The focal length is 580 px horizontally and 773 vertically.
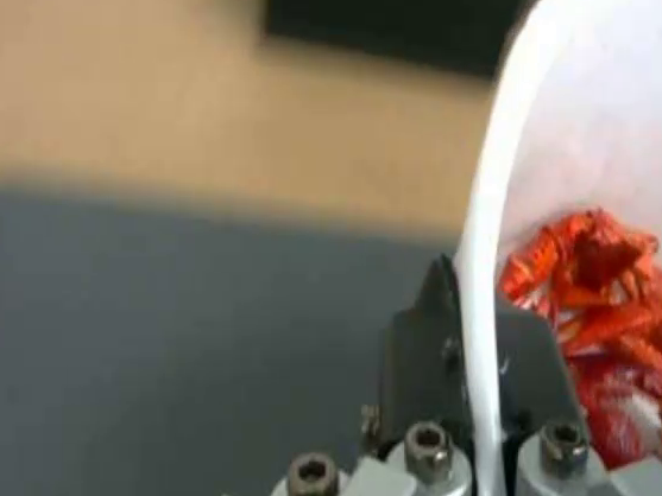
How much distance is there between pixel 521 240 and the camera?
207mm

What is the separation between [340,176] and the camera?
1.347ft

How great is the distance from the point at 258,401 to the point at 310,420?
0.091ft

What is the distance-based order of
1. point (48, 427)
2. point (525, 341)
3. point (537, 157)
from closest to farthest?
1. point (525, 341)
2. point (537, 157)
3. point (48, 427)

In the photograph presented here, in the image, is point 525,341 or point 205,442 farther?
point 205,442

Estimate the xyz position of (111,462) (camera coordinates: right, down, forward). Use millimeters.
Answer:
(-100, 74, 273)

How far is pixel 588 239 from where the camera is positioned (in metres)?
0.200

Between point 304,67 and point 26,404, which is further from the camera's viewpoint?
point 304,67

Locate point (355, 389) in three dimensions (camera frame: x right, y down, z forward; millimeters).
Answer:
(14, 58, 311)

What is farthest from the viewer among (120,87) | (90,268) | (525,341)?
(120,87)

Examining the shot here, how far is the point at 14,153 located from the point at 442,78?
314 mm

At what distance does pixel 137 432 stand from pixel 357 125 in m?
0.241

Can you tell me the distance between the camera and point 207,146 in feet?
1.334

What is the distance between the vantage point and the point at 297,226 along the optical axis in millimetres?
375

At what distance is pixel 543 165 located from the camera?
0.193 m

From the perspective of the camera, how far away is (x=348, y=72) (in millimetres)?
486

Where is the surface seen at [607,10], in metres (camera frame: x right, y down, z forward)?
(0.080, -0.052, 0.162)

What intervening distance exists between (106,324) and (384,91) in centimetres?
26.2

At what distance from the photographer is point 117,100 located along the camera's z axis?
419 millimetres

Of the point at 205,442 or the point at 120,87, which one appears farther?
the point at 120,87

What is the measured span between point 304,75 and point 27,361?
261mm

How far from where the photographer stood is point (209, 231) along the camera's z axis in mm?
361

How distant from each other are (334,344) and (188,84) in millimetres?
202
